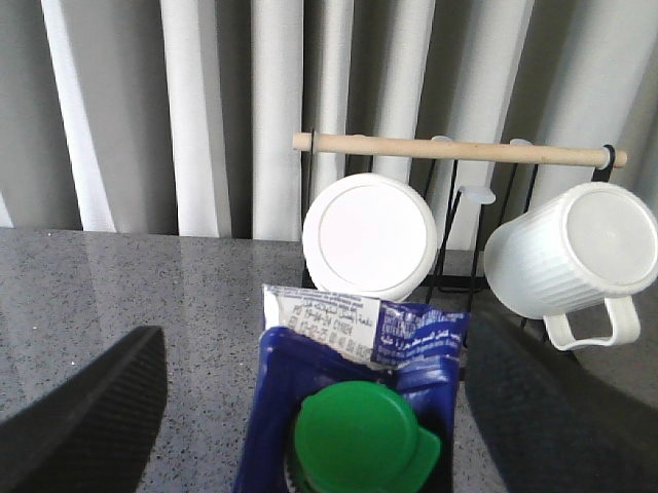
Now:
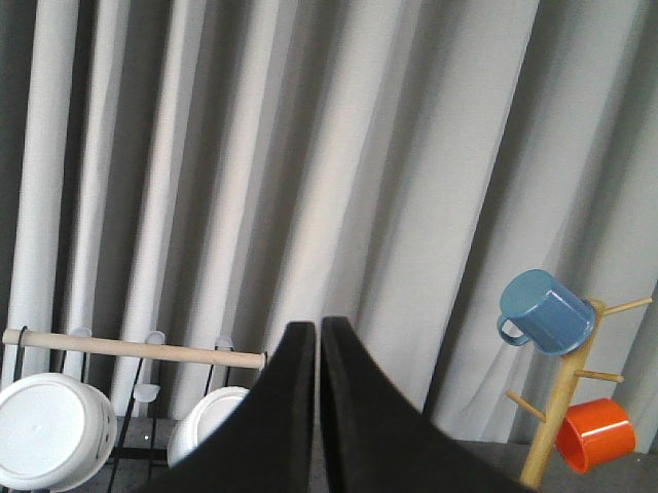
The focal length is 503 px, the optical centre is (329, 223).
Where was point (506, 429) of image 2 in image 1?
out of view
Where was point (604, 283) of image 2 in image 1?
out of view
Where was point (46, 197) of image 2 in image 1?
out of view
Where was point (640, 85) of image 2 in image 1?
out of view
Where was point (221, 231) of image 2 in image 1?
[500, 1]
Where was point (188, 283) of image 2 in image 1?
[449, 85]
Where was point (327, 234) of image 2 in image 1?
out of view
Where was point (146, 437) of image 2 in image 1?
hidden
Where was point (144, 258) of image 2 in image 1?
[408, 48]
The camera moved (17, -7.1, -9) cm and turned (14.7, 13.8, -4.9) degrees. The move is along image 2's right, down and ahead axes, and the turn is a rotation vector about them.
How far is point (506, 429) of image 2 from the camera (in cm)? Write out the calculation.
Match in image 1: out of view, so can't triangulate
Estimated depth ≈ 74.5 cm
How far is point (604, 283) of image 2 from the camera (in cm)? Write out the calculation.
Match in image 1: out of view, so can't triangulate
Estimated depth ≈ 73.3 cm
